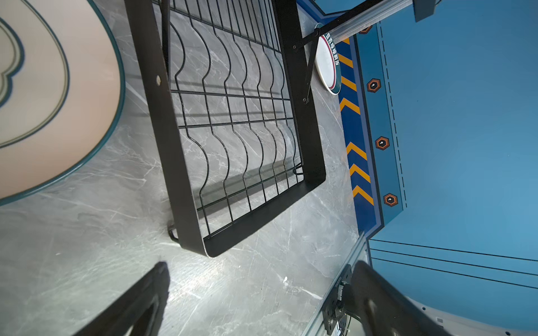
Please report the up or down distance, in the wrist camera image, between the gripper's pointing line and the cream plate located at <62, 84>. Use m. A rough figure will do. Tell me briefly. Should be 0.07 m up.
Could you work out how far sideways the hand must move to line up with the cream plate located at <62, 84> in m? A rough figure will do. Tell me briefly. Approximately 0.17 m left.
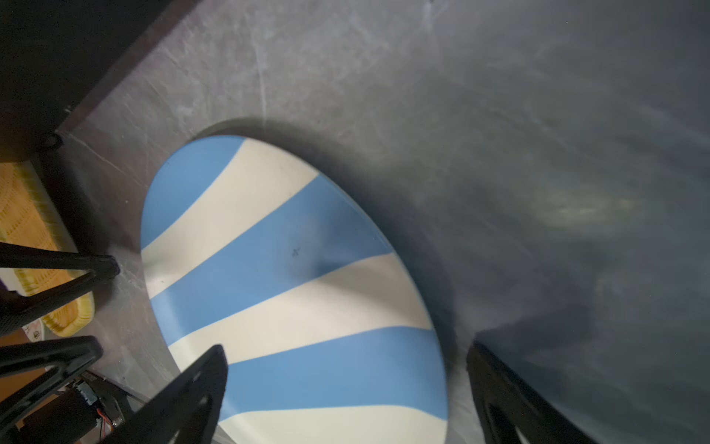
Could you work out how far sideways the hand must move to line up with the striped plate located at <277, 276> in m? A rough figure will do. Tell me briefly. Approximately 0.04 m left.
